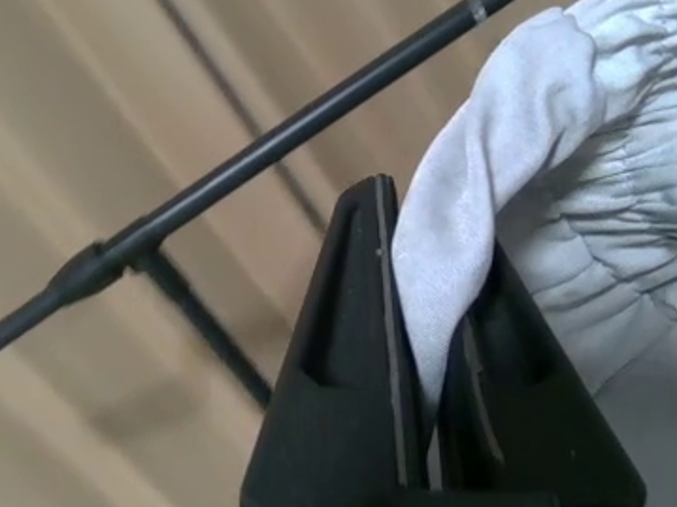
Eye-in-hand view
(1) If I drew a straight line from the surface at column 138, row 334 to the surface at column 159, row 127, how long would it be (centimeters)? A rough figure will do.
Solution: ~27 cm
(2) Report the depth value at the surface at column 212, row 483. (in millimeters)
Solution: I'd estimate 888 mm.
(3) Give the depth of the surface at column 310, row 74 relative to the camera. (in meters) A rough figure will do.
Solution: Its depth is about 0.72 m.
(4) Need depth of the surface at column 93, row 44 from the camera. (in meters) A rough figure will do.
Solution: Somewhere near 0.67 m.
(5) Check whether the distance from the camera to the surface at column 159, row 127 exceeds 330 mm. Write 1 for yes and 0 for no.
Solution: 1
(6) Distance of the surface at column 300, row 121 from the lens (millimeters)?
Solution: Maybe 453 mm.
